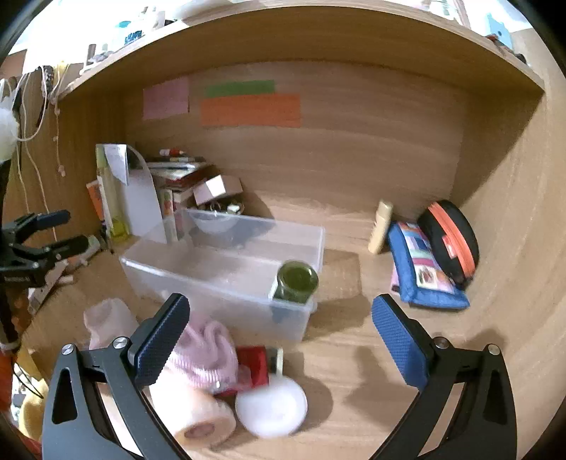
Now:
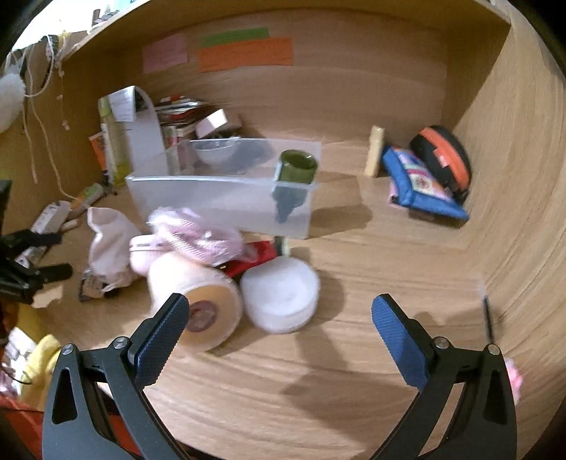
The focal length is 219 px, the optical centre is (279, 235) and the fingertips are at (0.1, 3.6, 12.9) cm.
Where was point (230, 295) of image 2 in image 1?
[225, 419]
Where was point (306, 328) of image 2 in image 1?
[294, 434]
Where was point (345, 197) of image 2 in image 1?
[345, 285]
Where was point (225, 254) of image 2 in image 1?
[221, 384]
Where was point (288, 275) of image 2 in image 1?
[280, 396]
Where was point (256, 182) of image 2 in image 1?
[252, 298]
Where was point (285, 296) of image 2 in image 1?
[275, 415]
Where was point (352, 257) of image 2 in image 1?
[346, 362]
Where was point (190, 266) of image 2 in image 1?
[190, 397]
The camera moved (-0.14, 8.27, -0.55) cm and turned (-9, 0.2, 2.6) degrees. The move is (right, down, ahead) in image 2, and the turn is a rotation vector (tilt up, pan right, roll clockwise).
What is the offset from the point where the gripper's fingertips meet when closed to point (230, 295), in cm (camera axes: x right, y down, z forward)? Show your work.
Match in image 1: (225, 419)
Lens distortion: too large to triangulate
Estimated depth ≈ 15.0 cm
Right of the camera ≈ -3.5 cm
Down from the camera ≈ 4.3 cm
From the fingertips = (right, down, depth) − fingertips = (-3.5, 4.3, 15.0) − (0.1, 3.6, 12.9) = (-3.6, 0.7, 2.1) cm
Between the fingers? no
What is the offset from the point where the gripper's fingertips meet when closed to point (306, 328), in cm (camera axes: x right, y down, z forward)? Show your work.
Match in image 1: (294, 434)
Lens distortion: too large to triangulate
Estimated depth ≈ 17.4 cm
Right of the camera ≈ 2.3 cm
Down from the camera ≈ 8.0 cm
From the fingertips = (right, down, depth) − fingertips = (2.3, 8.0, 17.4) − (0.1, 3.6, 12.9) = (2.2, 4.4, 4.5) cm
Between the fingers? no
